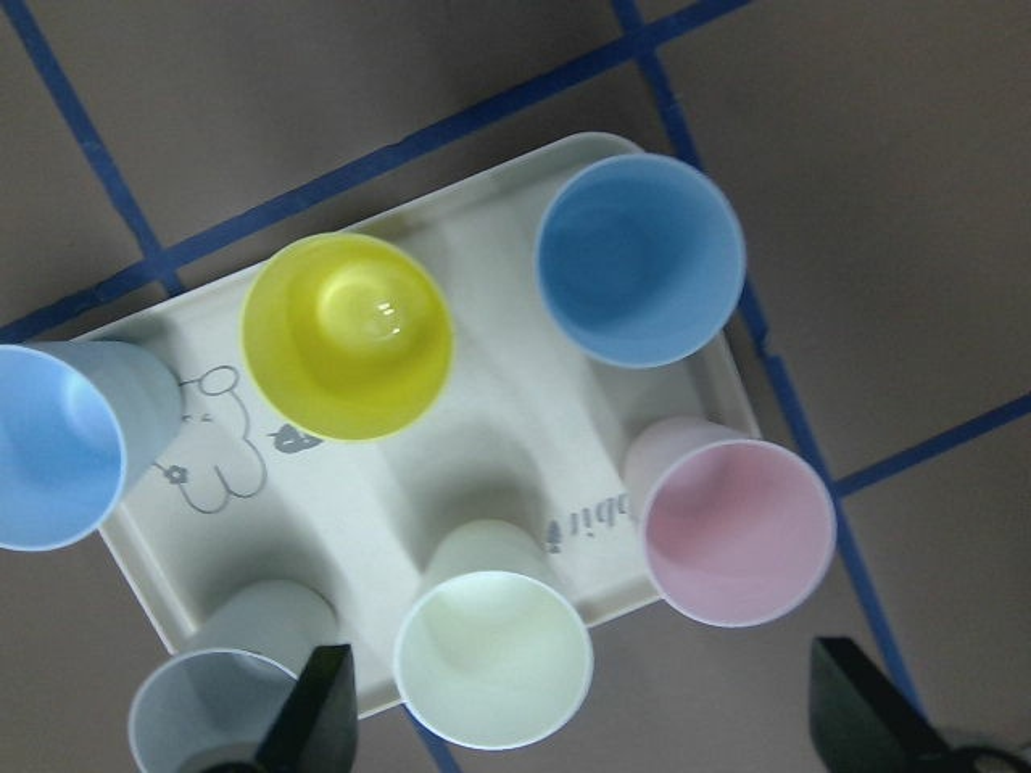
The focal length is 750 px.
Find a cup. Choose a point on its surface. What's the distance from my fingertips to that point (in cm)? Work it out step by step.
Where the fingertips would meet: pixel (577, 656), depth ≈ 16.0 cm
Cup: pixel (55, 458), depth ≈ 29.3 cm
Forward = object depth − fingertip depth = 29.3 − 16.0 = 13.3 cm
Right of the fingertips ≈ -19.6 cm
Down from the fingertips ≈ -3.0 cm
Total distance = √(forward² + right² + down²) = √(13.3² + (-19.6)² + (-3.0)²) = 23.9 cm
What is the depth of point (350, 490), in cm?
33.6
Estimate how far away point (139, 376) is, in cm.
29.4
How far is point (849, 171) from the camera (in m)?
0.319
